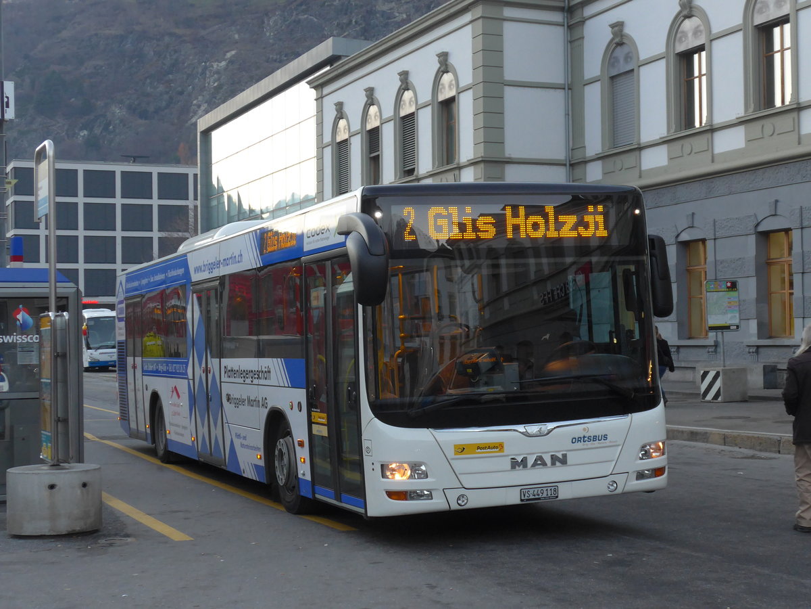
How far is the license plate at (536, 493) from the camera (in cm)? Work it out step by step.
Edge pixels: (519, 495), (558, 492)
Actual size ~ 29.1 cm
Size in pixels = sqrt((558 - 519)**2 + (495 - 492)**2) = 39 px
Focal length ~ 1380 px
Distance from the camera = focal length * actual size / size in pixels = 1380 * 29.1 / 39 = 1029.7 cm
